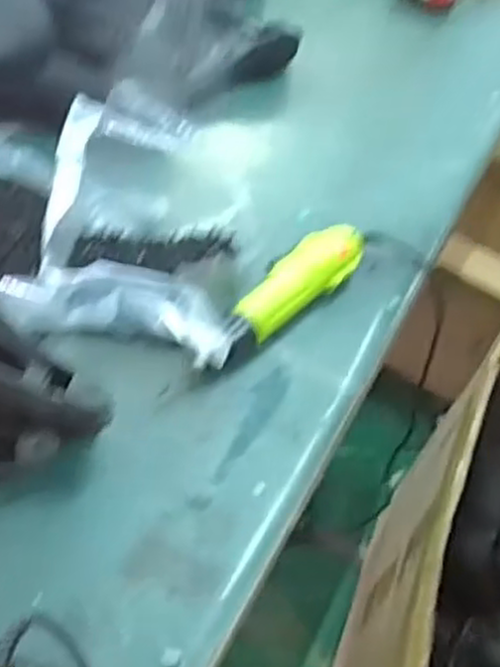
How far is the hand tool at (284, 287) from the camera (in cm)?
72.4
